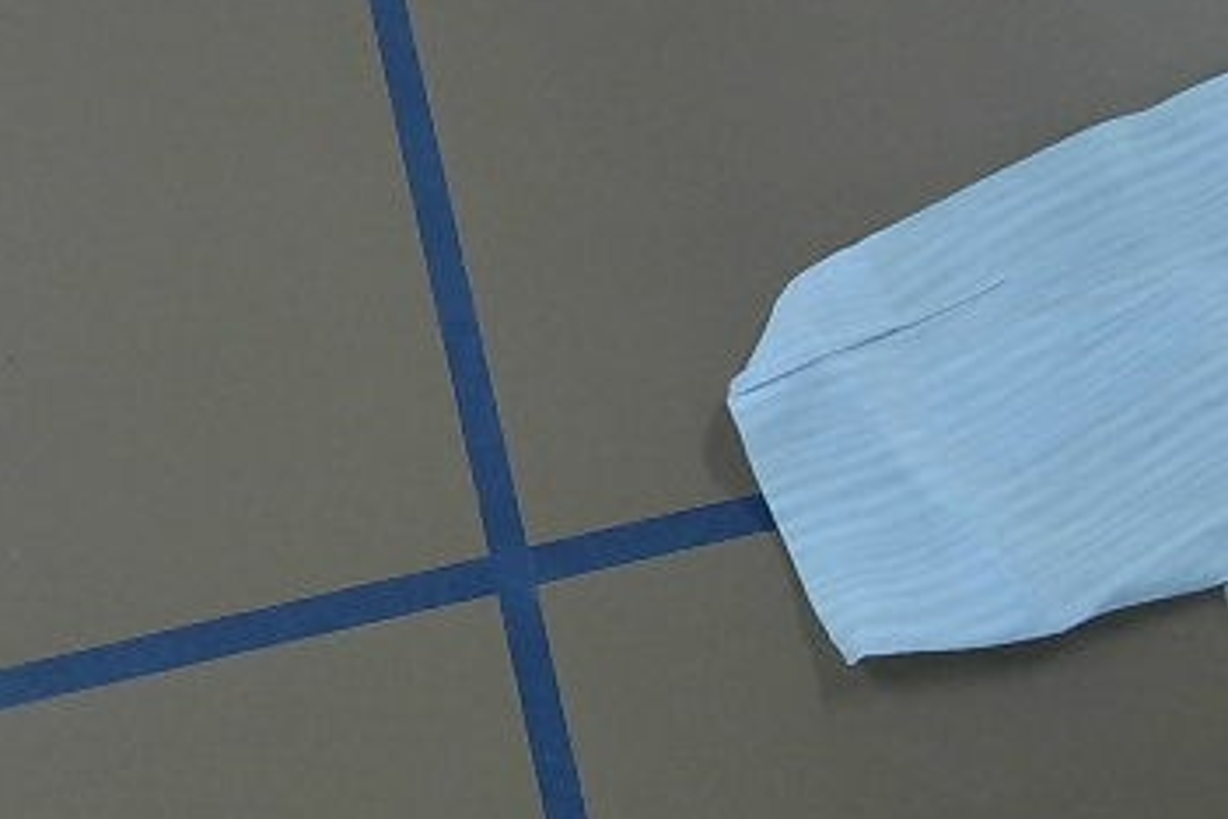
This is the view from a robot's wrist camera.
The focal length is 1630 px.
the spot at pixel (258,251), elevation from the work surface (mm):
0
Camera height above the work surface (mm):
410
